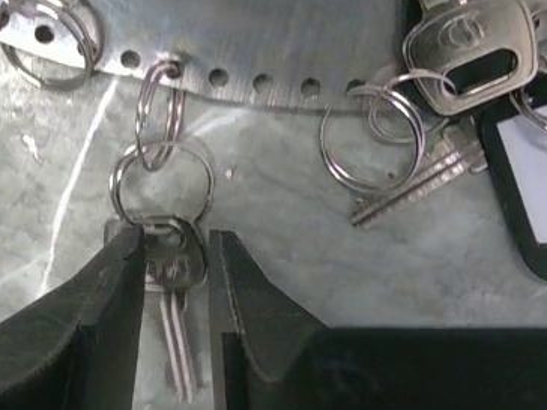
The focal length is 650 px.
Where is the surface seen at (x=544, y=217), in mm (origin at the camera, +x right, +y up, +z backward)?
(58, -2, -148)

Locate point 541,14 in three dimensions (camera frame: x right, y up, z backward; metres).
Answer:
(0.054, 0.039, -0.136)

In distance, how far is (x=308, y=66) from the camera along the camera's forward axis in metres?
0.14

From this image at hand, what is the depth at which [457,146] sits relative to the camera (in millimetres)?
147

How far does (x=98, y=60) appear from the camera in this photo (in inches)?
5.42

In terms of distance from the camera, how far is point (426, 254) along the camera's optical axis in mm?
158

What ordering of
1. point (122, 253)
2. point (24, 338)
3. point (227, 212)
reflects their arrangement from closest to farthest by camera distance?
point (24, 338) < point (122, 253) < point (227, 212)

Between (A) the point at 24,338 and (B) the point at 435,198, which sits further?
(B) the point at 435,198

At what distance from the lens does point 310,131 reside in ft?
0.48

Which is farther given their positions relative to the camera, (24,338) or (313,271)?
(313,271)

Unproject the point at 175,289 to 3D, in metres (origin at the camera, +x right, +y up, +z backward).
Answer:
(-0.024, -0.020, -0.159)

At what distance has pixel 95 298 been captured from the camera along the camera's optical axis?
10.1cm

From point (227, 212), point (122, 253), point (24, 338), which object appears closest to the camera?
point (24, 338)

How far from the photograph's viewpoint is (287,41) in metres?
0.14

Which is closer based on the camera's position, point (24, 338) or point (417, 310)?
point (24, 338)

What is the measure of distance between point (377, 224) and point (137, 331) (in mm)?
62

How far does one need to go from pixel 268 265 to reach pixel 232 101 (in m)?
0.04

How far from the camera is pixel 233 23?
136mm

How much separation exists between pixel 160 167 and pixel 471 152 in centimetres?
6.9

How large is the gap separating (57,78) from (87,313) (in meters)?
0.07

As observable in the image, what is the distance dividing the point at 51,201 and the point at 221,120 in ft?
0.15

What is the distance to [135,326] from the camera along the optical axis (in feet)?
0.49
